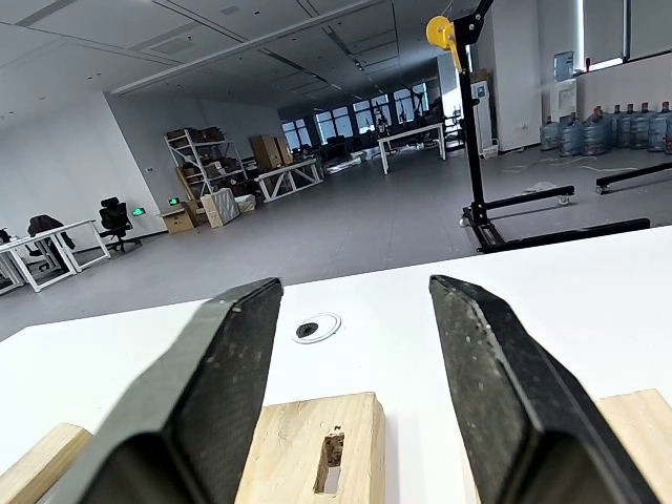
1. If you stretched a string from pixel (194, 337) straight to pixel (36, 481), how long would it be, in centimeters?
32.2
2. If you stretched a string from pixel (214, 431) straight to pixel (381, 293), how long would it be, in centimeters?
35.7
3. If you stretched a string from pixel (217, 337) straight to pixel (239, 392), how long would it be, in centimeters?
1.6
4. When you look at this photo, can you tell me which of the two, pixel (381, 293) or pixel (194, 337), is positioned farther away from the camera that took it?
pixel (381, 293)
